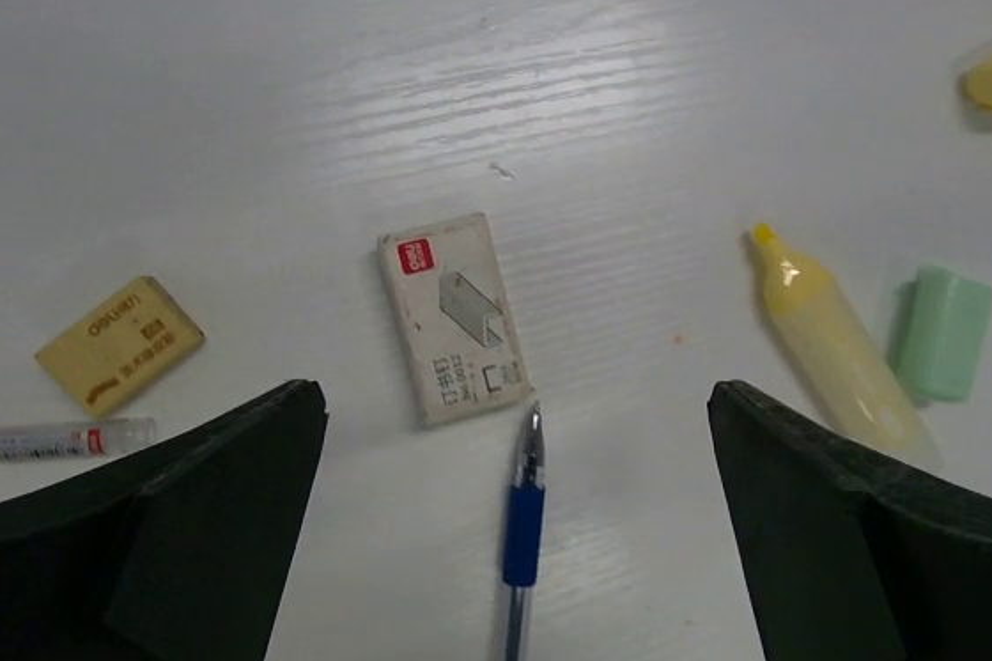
How wide do my fingers need to spread to hold the small white staple box, in inches?

About 1.1 inches, judging by the image.

how long is the small white staple box actually, not in the image
Answer in inches.

I'd guess 2.0 inches.

How far away from the viewer does the yellow highlighter @ <838, 357> sit, in inches?

About 8.6 inches.

